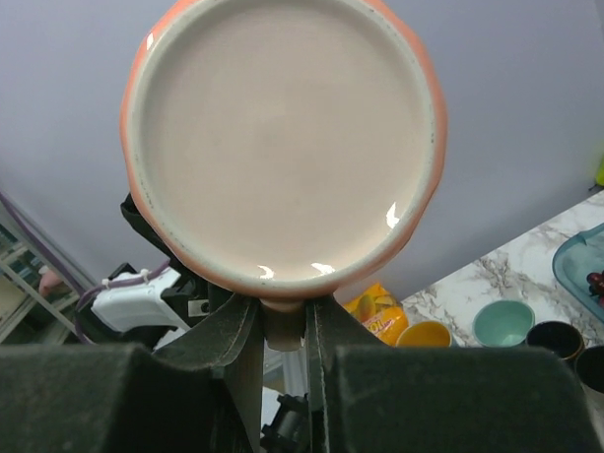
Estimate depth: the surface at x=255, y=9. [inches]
3.3 inches

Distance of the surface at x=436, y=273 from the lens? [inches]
33.1 inches

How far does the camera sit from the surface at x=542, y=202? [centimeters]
80.0 centimeters

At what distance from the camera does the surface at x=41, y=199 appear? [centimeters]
67.4 centimeters

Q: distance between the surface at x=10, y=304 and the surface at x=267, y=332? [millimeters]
2802 millimeters

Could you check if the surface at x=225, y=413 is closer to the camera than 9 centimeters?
yes

